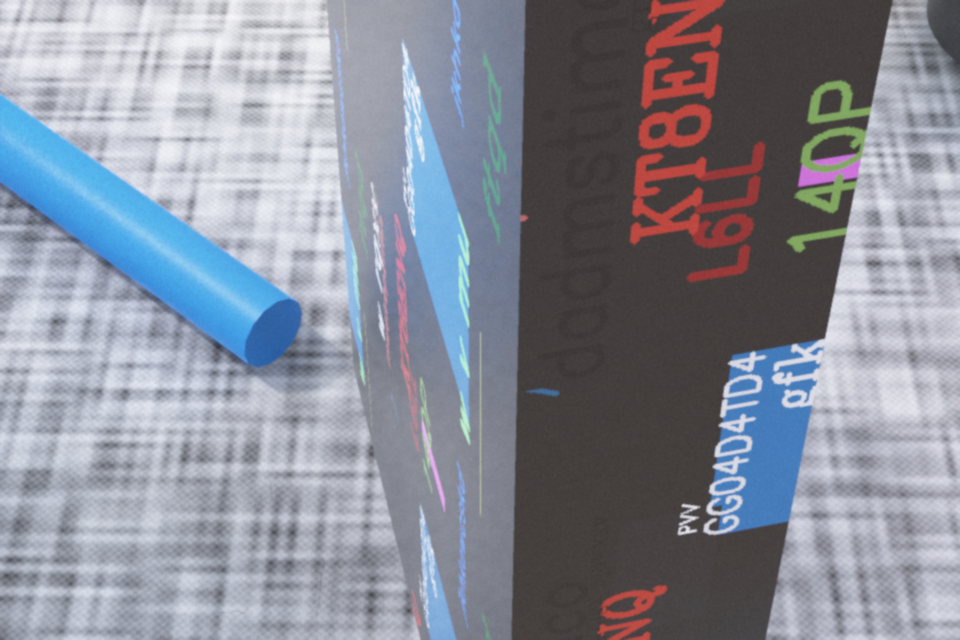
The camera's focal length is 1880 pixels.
1. How much distance separates the camera from the spot at (148, 207)?
Close to 61.2 centimetres.
2. What is the distance between the camera and the spot at (19, 138)?
About 63.5 centimetres from the camera.
3. Please estimate how far the spot at (173, 289) lies from the spot at (492, 253).
About 31.2 centimetres apart.
4. Ranking the spot at (483, 632) and the spot at (446, 170) by distance from the camera, which comes out farther?
My answer is the spot at (483, 632).
5. How far does the camera sit from the spot at (173, 289)?
It's about 59.6 centimetres away.
